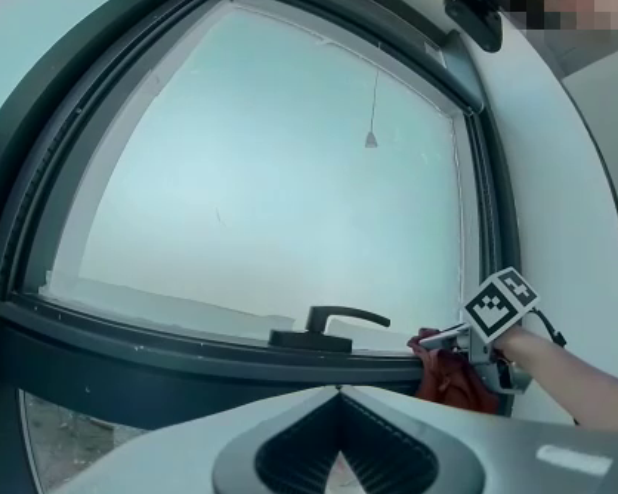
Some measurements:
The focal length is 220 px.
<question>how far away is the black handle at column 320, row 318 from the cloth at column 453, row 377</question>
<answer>The distance is about 22.3 cm.</answer>
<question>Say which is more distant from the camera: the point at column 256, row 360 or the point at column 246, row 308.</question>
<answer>The point at column 246, row 308, I'd say.</answer>
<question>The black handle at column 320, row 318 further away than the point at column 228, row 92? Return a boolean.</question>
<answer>False</answer>
